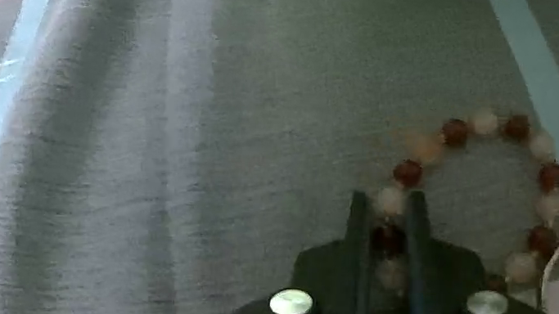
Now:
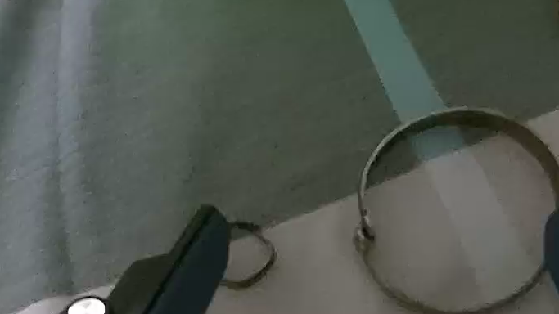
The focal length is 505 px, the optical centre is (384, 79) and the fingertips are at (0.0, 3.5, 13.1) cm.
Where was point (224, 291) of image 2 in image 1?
out of view
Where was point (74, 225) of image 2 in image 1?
[181, 283]
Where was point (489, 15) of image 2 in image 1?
out of view
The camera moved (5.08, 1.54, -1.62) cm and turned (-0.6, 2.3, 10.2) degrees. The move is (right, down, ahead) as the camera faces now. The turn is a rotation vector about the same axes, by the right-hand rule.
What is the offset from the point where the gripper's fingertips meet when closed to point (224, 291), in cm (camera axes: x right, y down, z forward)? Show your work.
Match in image 1: out of view, so can't triangulate
Depth: about 12.4 cm
Right of the camera: about -4.4 cm
Down from the camera: about 5.8 cm
From the fingertips = (right, down, depth) - fingertips = (-4.4, 5.8, 12.4) - (0.0, 3.5, 13.1) = (-4.4, 2.3, -0.7) cm
If I closed now, would that point be between the fingertips? no
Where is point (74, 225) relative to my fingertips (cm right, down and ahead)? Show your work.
Match in image 1: (181, 283)
Lens distortion: too large to triangulate
Depth: about 13.3 cm
Right of the camera: about -9.9 cm
Down from the camera: about 4.6 cm
From the fingertips = (right, down, depth) - fingertips = (-9.9, 4.6, 13.3) - (0.0, 3.5, 13.1) = (-9.9, 1.1, 0.2) cm
If I closed now, would that point be between the fingertips? no
